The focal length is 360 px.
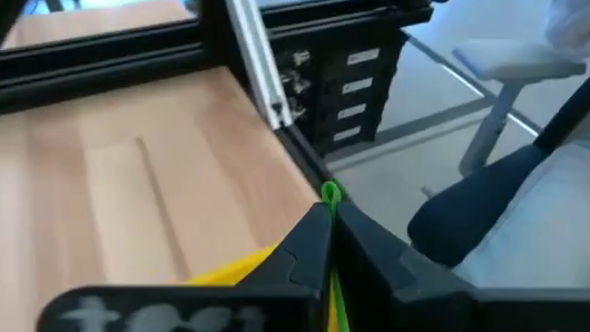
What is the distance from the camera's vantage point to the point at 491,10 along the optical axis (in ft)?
7.894

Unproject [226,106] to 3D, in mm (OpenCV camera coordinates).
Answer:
(-62, -54, 325)

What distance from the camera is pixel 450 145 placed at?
1.462 meters

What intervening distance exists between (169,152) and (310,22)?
0.725 ft

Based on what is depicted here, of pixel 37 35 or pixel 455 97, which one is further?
pixel 455 97

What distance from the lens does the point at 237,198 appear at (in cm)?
25.5

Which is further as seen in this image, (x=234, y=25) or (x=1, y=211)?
(x=234, y=25)

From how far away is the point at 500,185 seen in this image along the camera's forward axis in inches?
23.99

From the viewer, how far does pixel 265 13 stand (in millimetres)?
403

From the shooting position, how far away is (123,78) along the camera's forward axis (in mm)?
333

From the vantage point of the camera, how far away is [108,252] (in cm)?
22.3

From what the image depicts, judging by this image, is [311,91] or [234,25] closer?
[234,25]

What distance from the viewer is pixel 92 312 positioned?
36 mm

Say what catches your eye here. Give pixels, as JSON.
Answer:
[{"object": "thin green rubber band", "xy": [330, 193]}]

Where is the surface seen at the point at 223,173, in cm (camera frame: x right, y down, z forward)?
(-5.3, 0.5, 27.1)

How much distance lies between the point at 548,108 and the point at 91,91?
2.015 metres

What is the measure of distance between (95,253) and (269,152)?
5.40 inches

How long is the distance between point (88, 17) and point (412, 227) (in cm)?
54.1
